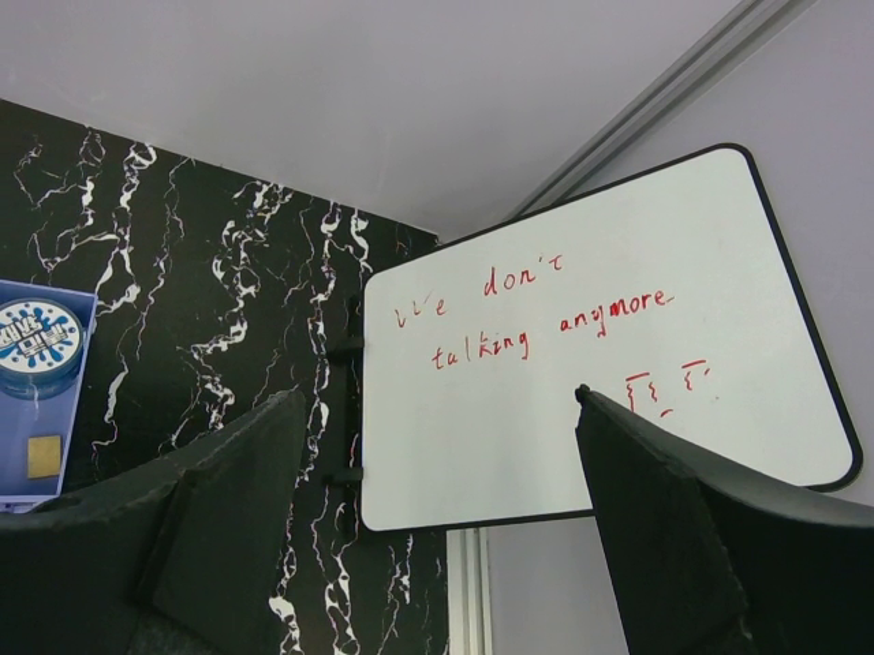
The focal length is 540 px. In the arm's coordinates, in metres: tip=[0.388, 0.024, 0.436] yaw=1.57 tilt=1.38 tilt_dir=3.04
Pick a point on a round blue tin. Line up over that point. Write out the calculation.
Round blue tin: at (41, 333)
Where the gripper would land: (213, 548)
Gap right in the image ≈ -0.163 m
Gap up in the image ≈ 0.140 m
Image right, in the arm's axes = (cos(yaw), sin(yaw)) = (cos(1.57), sin(1.57)) = (0.001, 1.000)
Image up, in the arm's axes = (-sin(yaw), cos(yaw)) = (-1.000, 0.001)
Move = gap right · image right + gap up · image up = -0.163 · (0.001, 1.000) + 0.140 · (-1.000, 0.001) = (-0.140, -0.163) m
Target = tip + move = (0.388, 0.024) + (-0.140, -0.163) = (0.248, -0.139) m
Length of the move = √((-0.140)² + (-0.163)²) = 0.215 m
Lined up to begin with (within 0.02 m)? 0.215 ≥ 0.02, so no
